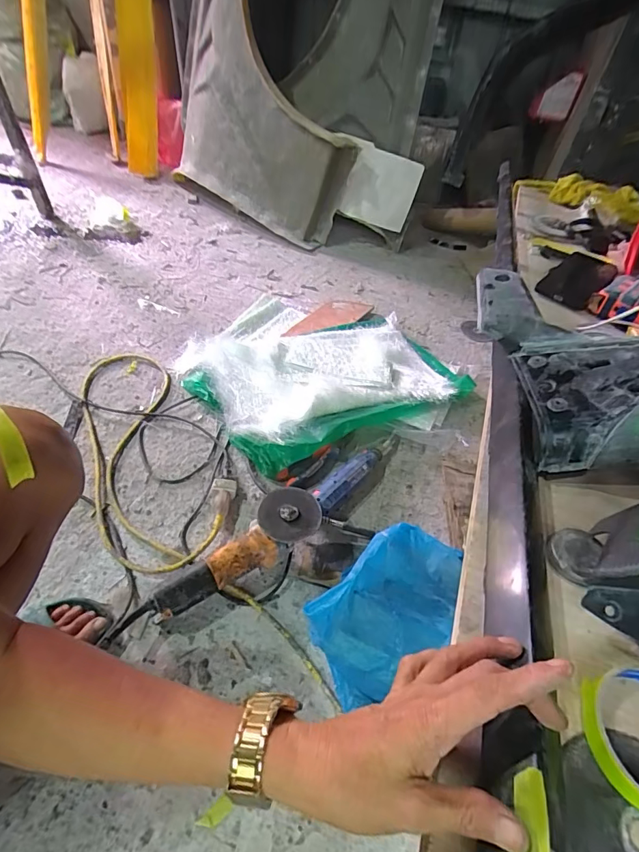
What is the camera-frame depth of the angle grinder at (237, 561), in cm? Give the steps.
Edge pixels: (157, 621), (313, 495)
Real span across the view ≈ 32.8 cm
Span in the image = √((313 − 157)² + (621 − 495)²) = 201 px
Focal length ≈ 450 px
Distance from the camera = focal length × real span ÷ span in the image = 450 × 32.8 ÷ 201 = 73.4 cm
